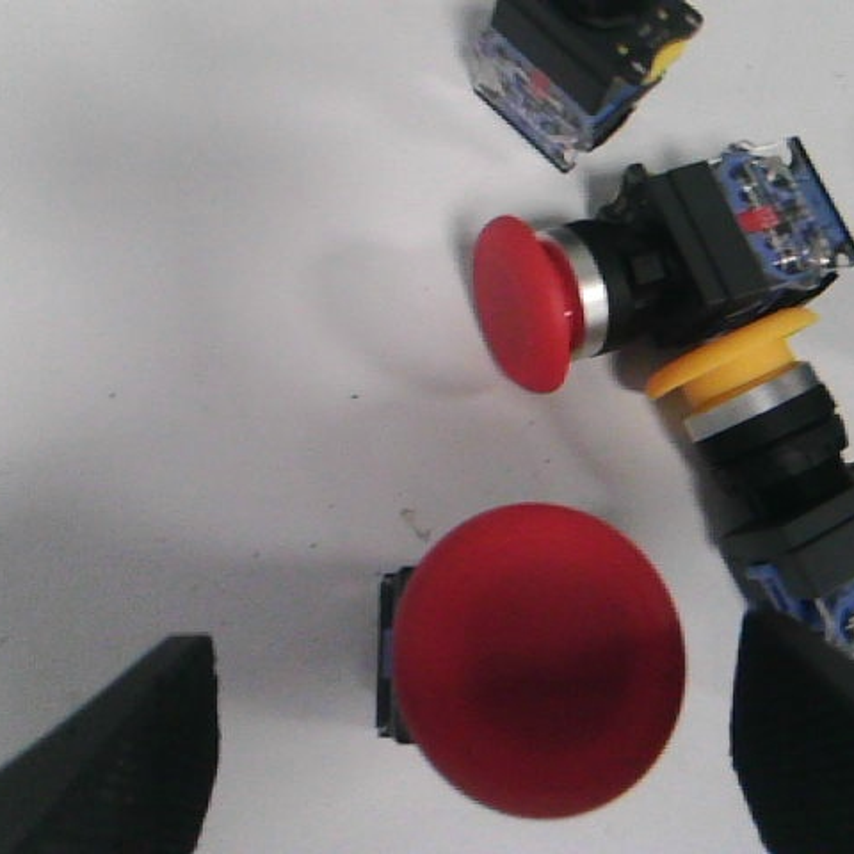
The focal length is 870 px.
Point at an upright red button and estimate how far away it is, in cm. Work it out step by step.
Position in the image: (539, 684)
Edges: (429, 551), (649, 771)
Apparent size = √((649 - 429)² + (771 - 551)²) = 311 px
True size ≈ 3.9 cm
Distance from the camera = focal length × true size / apparent size = 870 × 3.9 / 311 = 10.9 cm
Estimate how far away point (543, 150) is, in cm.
20.8
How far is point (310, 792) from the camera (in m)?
0.17
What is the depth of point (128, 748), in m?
0.08
